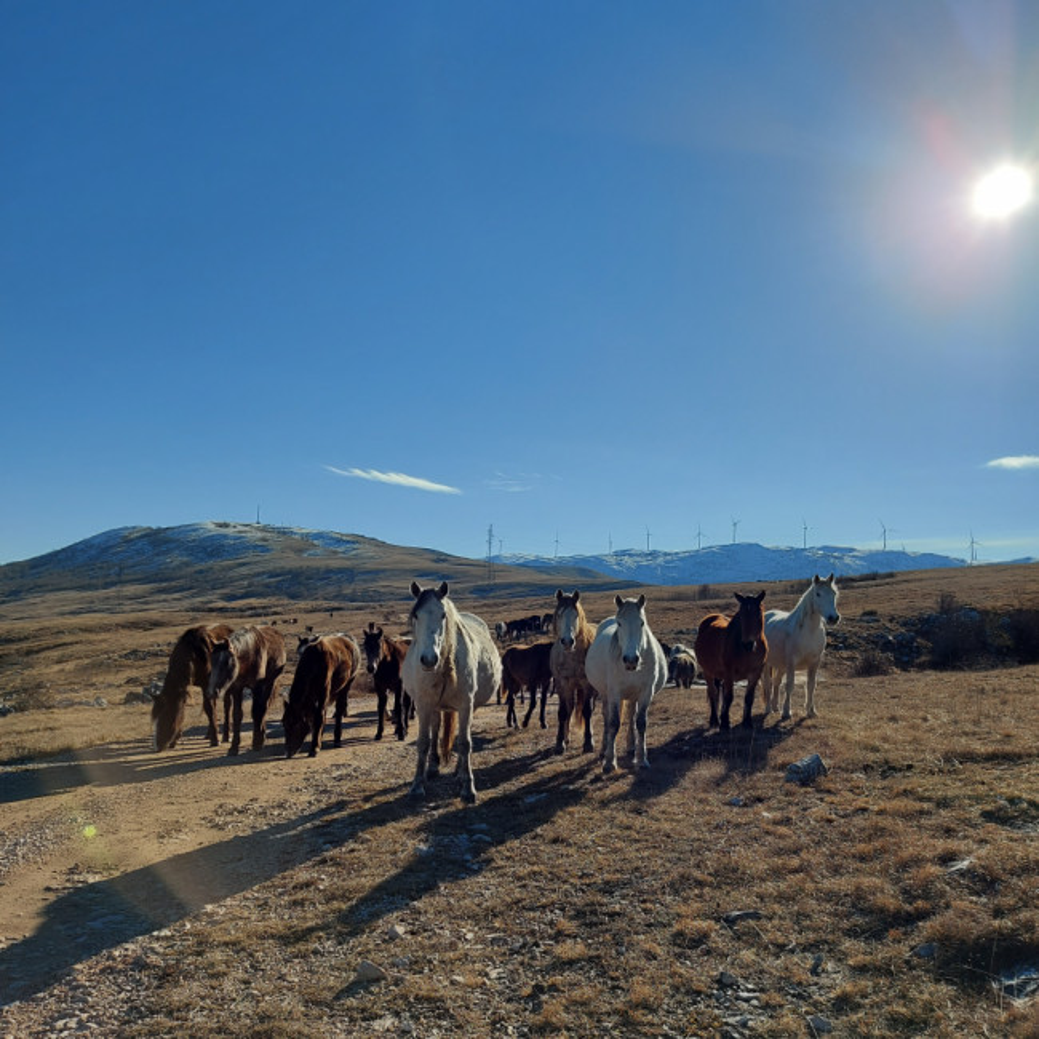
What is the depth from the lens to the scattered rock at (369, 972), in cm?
459.4
